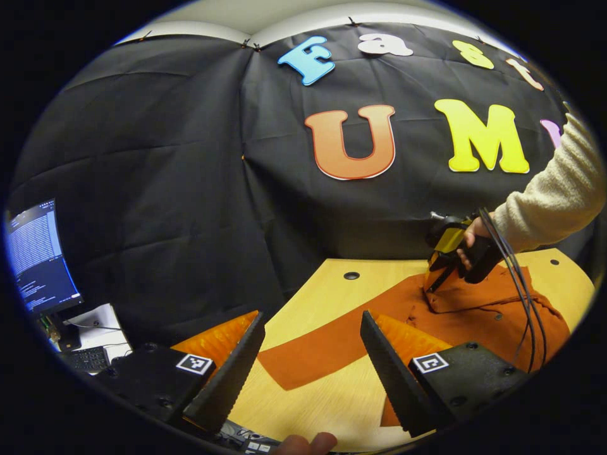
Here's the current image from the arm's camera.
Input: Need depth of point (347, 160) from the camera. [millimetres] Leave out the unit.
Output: 634
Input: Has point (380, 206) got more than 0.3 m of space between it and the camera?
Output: yes
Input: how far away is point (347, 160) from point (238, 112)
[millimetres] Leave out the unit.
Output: 506
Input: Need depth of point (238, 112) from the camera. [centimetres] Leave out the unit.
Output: 68
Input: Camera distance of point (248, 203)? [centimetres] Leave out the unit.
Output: 77
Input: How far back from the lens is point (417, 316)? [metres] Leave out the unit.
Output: 0.35
